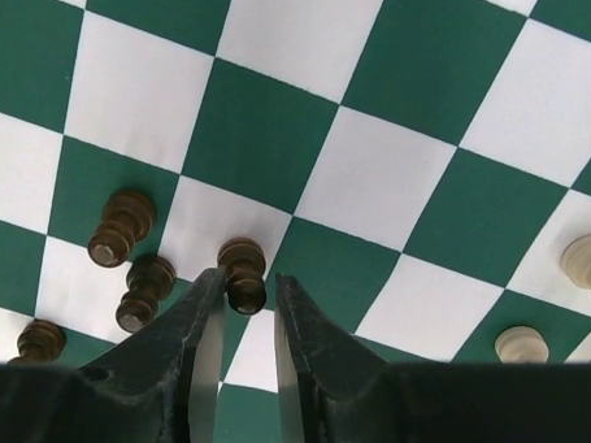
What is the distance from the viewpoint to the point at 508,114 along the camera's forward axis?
5.75 inches

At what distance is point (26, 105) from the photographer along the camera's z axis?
0.143 metres

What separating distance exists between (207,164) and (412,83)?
0.206 feet

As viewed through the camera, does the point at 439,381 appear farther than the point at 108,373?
No

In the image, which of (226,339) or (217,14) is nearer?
(217,14)

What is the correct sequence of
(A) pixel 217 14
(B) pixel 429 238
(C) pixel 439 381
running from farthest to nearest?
(B) pixel 429 238 → (A) pixel 217 14 → (C) pixel 439 381

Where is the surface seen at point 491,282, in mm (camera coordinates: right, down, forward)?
(64, 20, 170)

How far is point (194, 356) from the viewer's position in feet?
0.279

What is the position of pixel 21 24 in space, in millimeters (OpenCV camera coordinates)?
(-75, -54, 133)

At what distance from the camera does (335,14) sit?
133 mm

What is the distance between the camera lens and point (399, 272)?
16.8cm

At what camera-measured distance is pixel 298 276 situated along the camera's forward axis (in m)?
0.169

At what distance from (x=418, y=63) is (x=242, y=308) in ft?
0.272

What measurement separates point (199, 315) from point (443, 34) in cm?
9.5

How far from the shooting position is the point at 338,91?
0.142m

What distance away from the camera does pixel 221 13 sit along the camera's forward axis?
0.436 ft

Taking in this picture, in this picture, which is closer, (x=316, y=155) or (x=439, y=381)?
(x=439, y=381)

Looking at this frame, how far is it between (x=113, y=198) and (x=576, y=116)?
0.135m

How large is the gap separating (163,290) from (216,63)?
7.2cm

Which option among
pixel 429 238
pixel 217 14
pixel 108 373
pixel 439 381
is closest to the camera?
pixel 439 381

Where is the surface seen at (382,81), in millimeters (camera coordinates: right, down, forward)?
(24, -38, 141)

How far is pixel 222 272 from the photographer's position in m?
0.144
